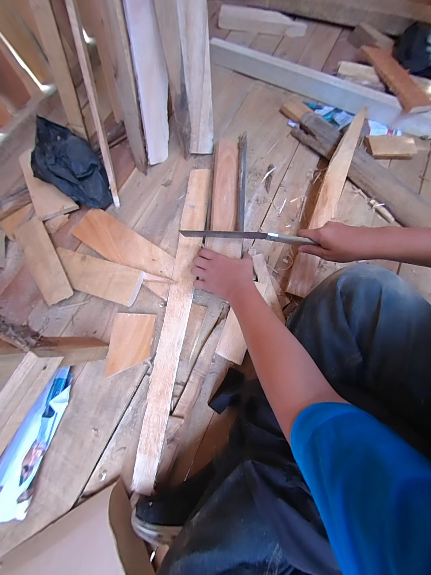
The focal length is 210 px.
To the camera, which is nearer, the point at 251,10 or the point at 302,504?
the point at 302,504

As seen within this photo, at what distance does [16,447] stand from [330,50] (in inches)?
56.10

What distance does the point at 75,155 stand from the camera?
0.516 metres

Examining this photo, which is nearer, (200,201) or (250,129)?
(200,201)

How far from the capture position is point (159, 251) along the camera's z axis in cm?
51.6

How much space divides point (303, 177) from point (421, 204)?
0.939 ft

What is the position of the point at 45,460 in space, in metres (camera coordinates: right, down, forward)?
(-0.327, 0.332, 0.410)

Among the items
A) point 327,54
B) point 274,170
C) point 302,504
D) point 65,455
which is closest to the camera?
point 302,504

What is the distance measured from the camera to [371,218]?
0.540 meters

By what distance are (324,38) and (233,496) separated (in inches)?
51.30

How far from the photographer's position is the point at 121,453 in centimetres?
41.5

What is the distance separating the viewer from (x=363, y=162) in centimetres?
55.0

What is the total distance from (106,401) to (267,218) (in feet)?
1.847

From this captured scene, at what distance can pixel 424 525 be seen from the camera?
4.42 inches

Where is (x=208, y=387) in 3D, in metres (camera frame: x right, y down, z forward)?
(-0.015, 0.211, 0.448)

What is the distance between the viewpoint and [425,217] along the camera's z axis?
51.0 cm

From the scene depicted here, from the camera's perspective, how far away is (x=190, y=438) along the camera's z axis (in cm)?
42.3

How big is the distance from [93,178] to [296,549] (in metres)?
0.739

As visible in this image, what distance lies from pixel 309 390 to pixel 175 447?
1.028 feet

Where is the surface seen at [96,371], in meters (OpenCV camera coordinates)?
(-0.255, 0.179, 0.456)

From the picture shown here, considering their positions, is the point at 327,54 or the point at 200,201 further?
the point at 327,54

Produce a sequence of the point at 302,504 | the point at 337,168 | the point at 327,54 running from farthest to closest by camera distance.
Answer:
the point at 327,54, the point at 337,168, the point at 302,504

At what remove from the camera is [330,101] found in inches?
25.11
